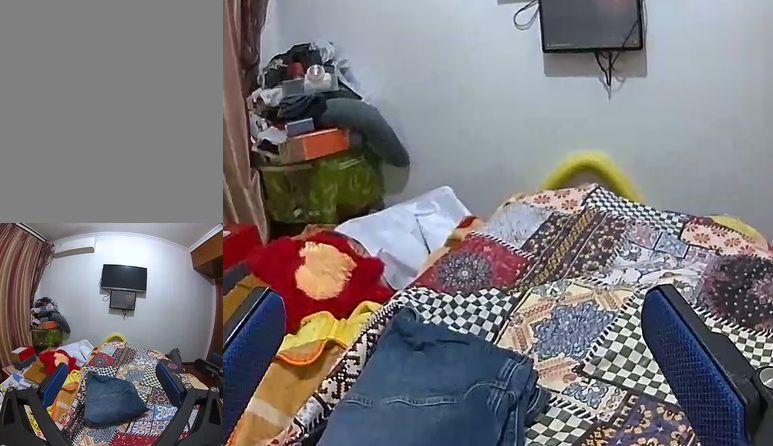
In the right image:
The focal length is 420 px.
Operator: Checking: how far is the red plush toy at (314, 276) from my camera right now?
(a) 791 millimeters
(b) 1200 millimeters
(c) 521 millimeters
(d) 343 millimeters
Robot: (a)
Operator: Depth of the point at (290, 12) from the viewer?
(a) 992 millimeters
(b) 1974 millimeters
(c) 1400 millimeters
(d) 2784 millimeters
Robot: (b)
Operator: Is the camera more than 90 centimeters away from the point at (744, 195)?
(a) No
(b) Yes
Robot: (b)
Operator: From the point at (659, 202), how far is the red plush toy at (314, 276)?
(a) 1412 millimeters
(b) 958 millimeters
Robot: (a)
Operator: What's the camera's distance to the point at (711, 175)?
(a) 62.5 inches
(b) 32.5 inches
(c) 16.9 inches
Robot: (a)
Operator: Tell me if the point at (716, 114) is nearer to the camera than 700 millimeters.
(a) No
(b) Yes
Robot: (a)
